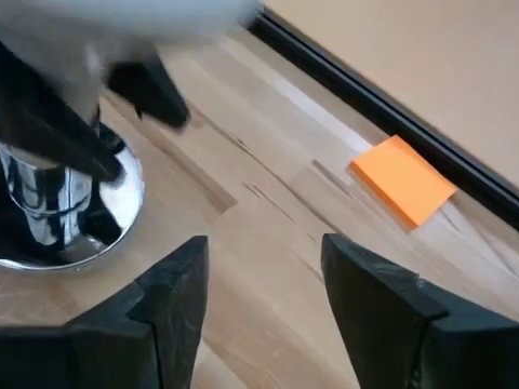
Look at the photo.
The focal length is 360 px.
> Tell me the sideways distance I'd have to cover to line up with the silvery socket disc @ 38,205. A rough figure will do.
Estimate: 113mm left.
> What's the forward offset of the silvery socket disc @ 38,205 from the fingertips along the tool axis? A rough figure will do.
Around 71mm forward.
